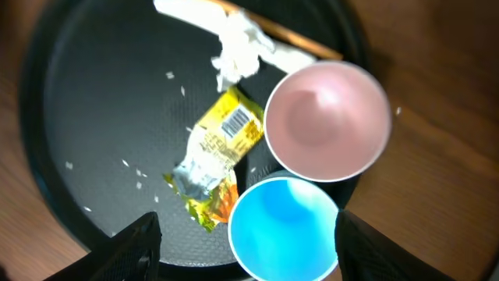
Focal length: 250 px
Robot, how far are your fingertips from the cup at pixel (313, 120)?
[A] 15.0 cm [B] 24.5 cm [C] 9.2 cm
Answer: A
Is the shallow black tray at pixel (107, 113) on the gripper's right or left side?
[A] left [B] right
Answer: A
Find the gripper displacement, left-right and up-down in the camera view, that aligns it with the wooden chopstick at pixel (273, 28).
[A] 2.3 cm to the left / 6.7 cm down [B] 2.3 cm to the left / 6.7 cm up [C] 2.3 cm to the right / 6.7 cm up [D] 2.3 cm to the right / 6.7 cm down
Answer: C
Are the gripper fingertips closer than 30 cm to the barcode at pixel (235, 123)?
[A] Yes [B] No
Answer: A
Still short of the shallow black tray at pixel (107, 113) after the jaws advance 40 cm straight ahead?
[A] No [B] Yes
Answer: A
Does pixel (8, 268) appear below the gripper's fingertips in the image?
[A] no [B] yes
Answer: B
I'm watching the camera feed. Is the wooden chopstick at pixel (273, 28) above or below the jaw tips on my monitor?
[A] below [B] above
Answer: B
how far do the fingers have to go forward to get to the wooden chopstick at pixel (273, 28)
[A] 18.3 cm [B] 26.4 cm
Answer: A
